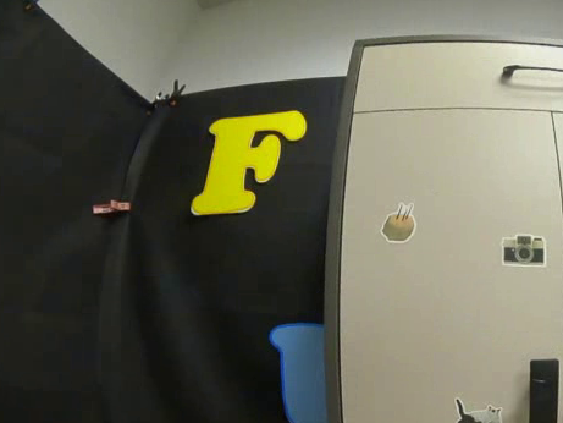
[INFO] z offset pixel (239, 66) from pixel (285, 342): 0.365m.
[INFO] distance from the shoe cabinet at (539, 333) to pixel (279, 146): 0.769m.
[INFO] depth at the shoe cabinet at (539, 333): 0.318m.
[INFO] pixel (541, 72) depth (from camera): 0.421m.
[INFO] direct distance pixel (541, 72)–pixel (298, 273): 0.636m.
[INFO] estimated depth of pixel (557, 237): 0.343m.
